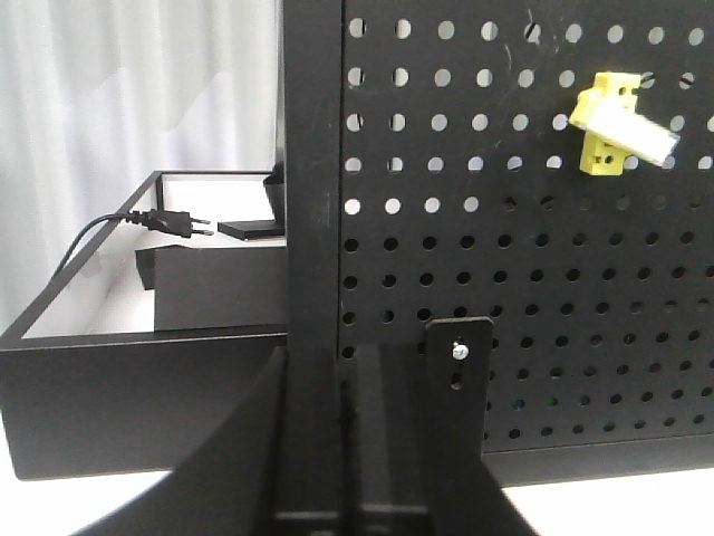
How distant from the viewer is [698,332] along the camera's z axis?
251mm

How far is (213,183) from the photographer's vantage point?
0.622m

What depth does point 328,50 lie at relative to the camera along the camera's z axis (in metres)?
0.189

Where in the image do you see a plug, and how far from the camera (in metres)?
(169,222), 0.440 metres

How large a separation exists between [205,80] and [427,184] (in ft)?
2.514

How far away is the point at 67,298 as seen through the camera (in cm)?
31.5

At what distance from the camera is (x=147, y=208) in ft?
1.764

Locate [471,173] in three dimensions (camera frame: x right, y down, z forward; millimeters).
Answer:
(49, -27, 211)

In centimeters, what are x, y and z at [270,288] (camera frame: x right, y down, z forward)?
(-3.6, 2.3, 27.3)

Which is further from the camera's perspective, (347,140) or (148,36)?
(148,36)

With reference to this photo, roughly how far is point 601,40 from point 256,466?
0.197m

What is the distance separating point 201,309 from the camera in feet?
0.858

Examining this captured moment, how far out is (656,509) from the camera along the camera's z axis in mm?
259

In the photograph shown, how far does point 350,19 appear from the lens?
188 millimetres

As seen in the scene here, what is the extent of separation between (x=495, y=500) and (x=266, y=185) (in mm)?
542

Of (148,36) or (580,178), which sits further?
(148,36)

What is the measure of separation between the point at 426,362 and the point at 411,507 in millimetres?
171

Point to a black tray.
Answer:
[68,334]

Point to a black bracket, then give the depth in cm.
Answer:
(459, 357), 23.4 cm

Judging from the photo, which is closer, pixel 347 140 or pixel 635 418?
pixel 347 140
